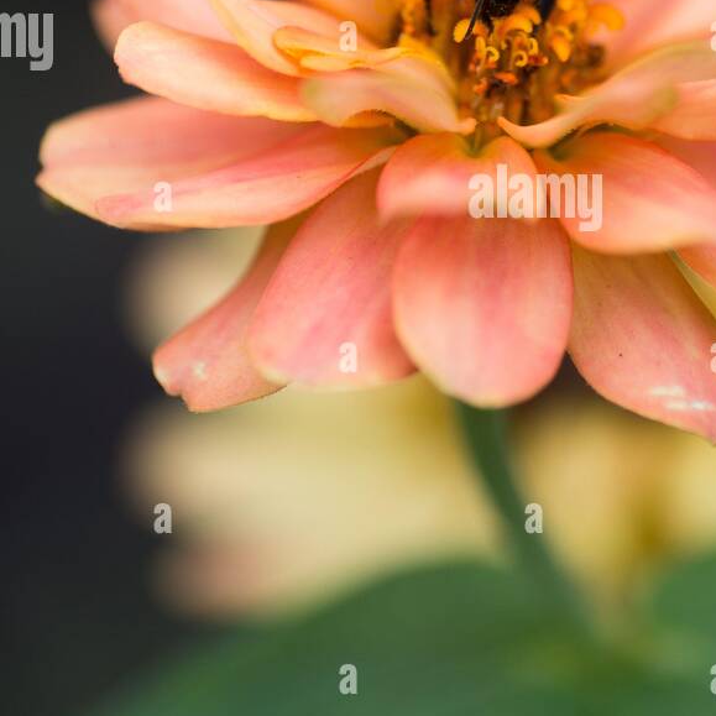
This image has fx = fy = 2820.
Question: What depth would a depth sensor at the camera report for the pink petal at (247, 182) (mm)? A rough figure will do. Use a full sentence.
Answer: Measured from the camera, the pink petal at (247, 182) is 147 mm away.

Question: please estimate depth for the spot at (663, 605)
In mm, please. A rough figure will do. Use a full sentence.
Answer: The range from the camera to the spot at (663, 605) is 193 mm.

Question: Depth reading at the spot at (288, 314) (mm)? A rough figure will do. Use a full sentence.
Answer: The distance between the lens and the spot at (288, 314) is 143 mm.

